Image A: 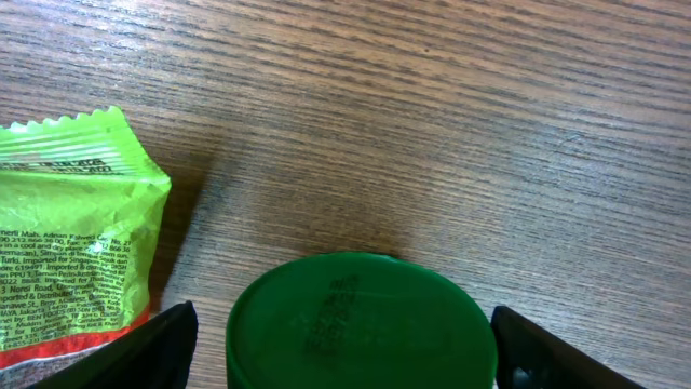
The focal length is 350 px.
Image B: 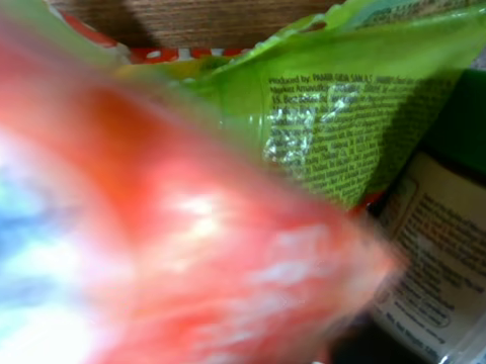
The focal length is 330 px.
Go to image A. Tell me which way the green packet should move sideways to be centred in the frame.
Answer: right
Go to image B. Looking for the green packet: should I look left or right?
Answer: right
